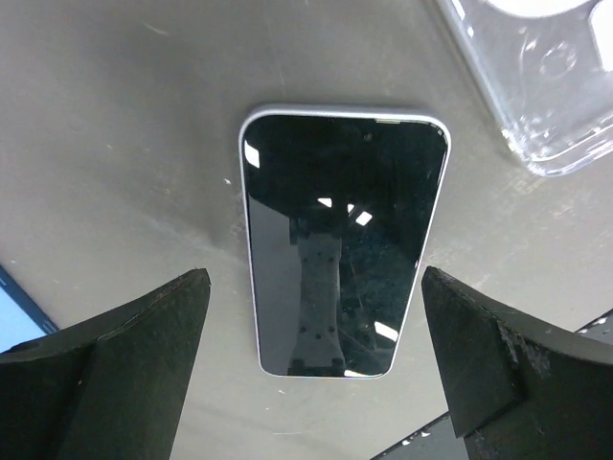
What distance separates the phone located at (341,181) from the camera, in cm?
13.5 cm.
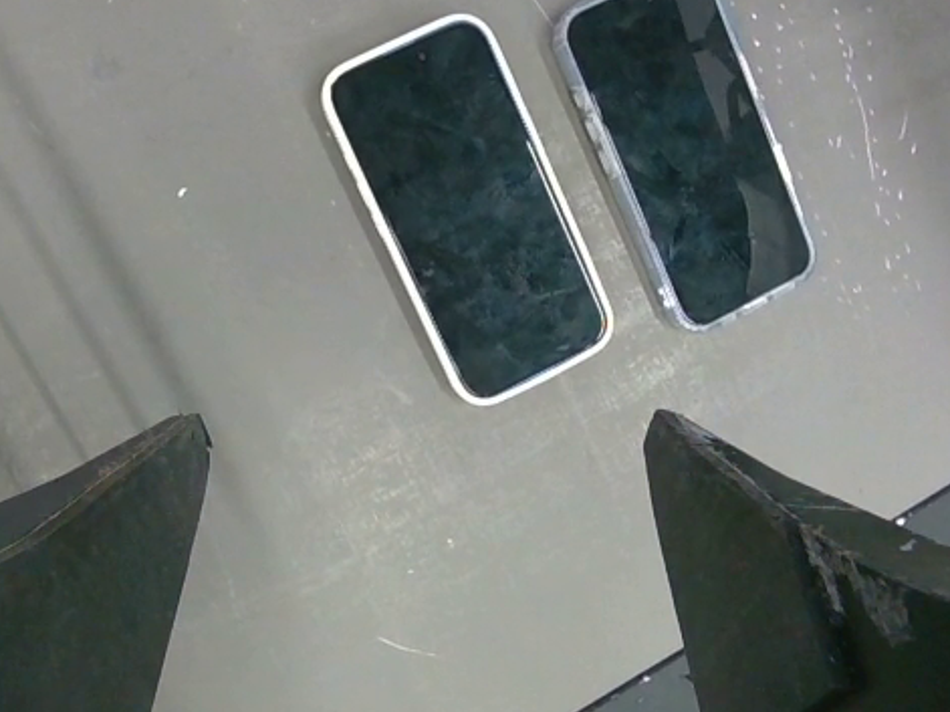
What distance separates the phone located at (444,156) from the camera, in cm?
31.9 cm.
